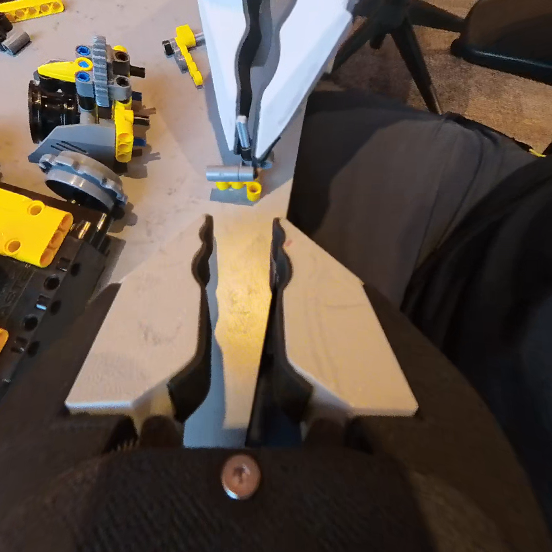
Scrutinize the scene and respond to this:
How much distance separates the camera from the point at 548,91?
1100mm

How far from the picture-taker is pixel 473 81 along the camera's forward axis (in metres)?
1.087

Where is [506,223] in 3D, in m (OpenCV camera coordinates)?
(0.142, -0.035, 0.216)

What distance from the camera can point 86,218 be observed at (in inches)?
5.27

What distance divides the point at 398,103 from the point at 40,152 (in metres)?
0.311

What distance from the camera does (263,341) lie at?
15.3 cm

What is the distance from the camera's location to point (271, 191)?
17.3cm

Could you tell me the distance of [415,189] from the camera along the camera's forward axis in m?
0.280

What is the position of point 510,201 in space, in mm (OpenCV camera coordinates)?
(169, -57, 252)

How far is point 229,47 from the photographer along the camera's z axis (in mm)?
126

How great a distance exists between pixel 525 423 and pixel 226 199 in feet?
0.562

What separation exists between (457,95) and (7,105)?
1259 millimetres

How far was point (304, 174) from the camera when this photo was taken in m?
0.279

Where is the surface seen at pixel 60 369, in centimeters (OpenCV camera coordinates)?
(-4.7, 2.0, 6.7)

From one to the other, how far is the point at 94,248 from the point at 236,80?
0.095 m

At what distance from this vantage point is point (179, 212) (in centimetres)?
16.5
